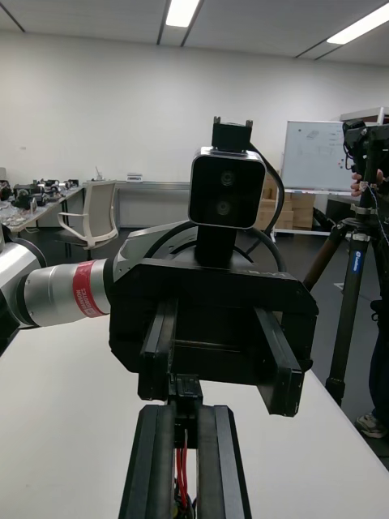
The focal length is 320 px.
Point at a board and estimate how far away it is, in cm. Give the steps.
Location: (318, 156)
Opposite edges: (315, 189), (317, 122)
Size in the image = √((317 − 315)² + (189 − 122)²) = 67 px
True size ≈ 87.8 cm
Depth = focal length × true size ÷ size in the image = 320 × 87.8 ÷ 67 = 419.3 cm
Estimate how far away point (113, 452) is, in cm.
51.1
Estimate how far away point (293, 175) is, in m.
4.394
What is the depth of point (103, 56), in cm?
424.9
